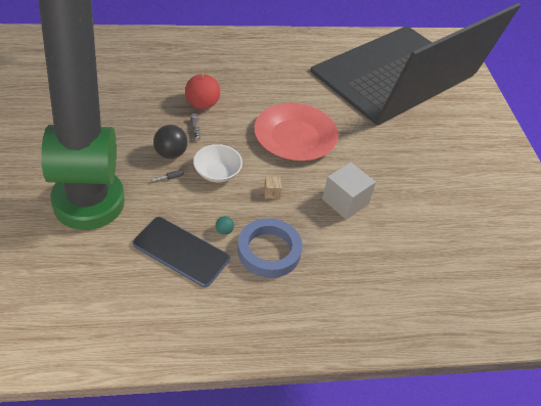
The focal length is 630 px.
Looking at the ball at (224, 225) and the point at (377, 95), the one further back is the point at (377, 95).
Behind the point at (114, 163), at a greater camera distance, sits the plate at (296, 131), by 242 mm.
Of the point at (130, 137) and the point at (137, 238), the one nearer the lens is the point at (137, 238).
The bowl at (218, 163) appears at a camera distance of 1236 mm.
